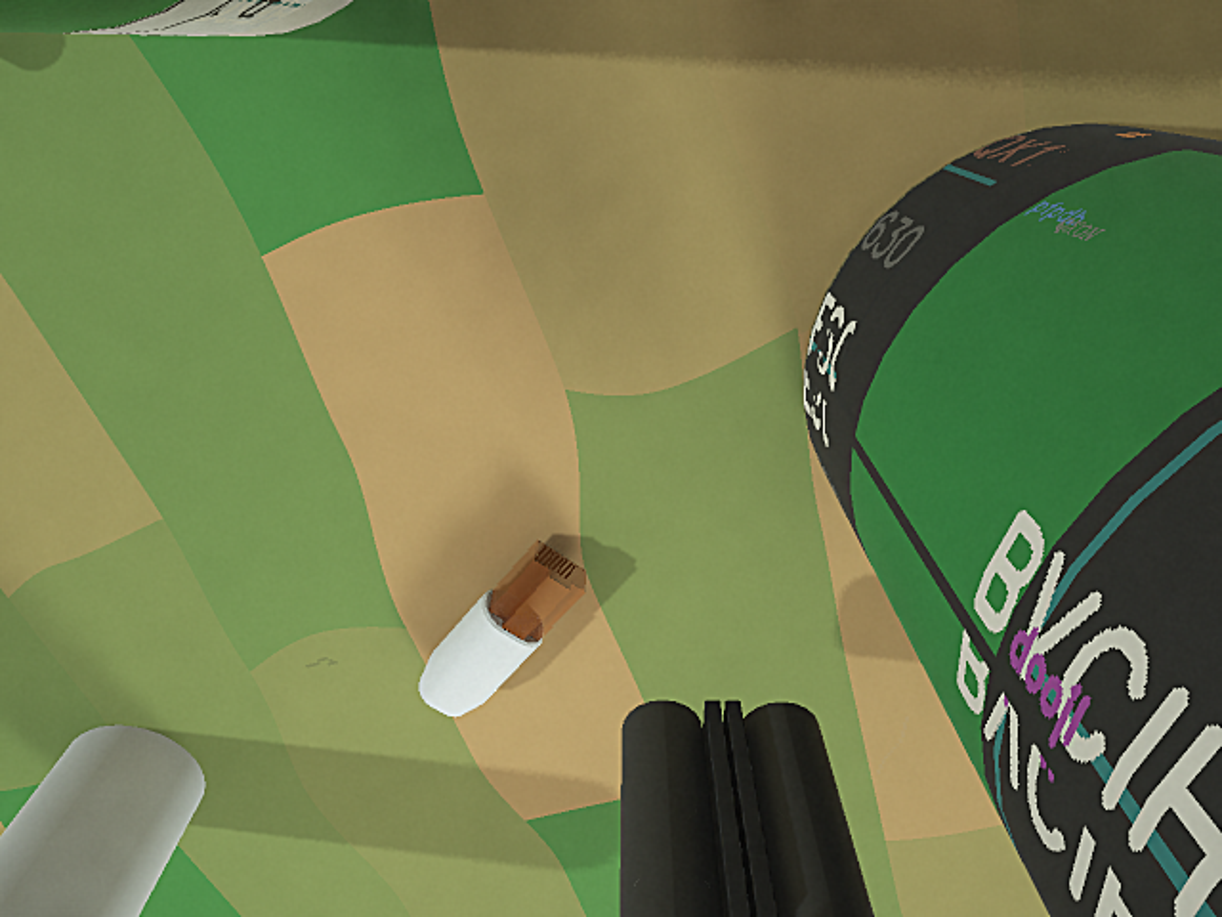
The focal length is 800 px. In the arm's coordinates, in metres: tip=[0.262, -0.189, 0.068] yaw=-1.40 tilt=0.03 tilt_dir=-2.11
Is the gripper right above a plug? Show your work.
Plug: at (501, 631)
Where the gripper would land: (693, 594)
Offset right in the image ≈ -0.037 m
Offset up in the image ≈ 0.000 m
Image right, in the arm's axes = (cos(yaw), sin(yaw)) = (cos(-1.40), sin(-1.40)) = (0.170, -0.985)
Image up, in the arm's axes = (-sin(yaw), cos(yaw)) = (0.985, 0.170)
Move = offset right × image right + offset up × image up = -0.037 × (0.170, -0.985) + 0.000 × (0.985, 0.170) = (-0.006, 0.036) m
Target = tip + move = (0.262, -0.189) + (-0.006, 0.036) = (0.256, -0.153) m
Length of the move = √((-0.006)² + 0.036²) = 0.036 m
Lined up (within 0.02 m)? 0.036 ≥ 0.02, so no
